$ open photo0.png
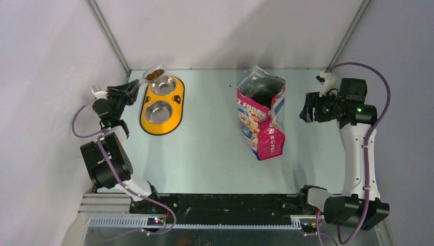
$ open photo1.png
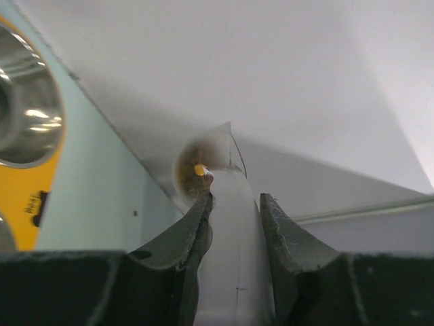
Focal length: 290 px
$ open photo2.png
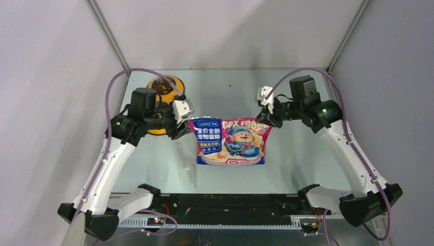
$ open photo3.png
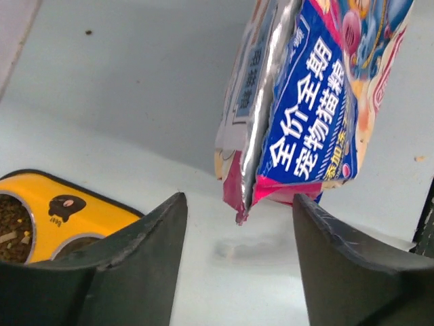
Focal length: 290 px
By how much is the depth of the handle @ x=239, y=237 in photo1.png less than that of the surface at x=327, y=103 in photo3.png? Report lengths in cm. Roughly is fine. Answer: 8
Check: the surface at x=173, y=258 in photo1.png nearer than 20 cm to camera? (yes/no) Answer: Yes.
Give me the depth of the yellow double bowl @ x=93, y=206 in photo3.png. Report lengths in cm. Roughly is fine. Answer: 46
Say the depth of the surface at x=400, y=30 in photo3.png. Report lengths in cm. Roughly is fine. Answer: 29
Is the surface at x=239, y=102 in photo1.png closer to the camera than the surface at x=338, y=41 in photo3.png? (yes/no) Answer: No.
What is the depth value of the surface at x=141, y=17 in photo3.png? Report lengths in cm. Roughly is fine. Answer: 50
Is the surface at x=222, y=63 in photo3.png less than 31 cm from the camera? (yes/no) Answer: No.
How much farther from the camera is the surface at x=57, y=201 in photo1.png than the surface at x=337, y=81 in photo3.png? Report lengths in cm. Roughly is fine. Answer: 20
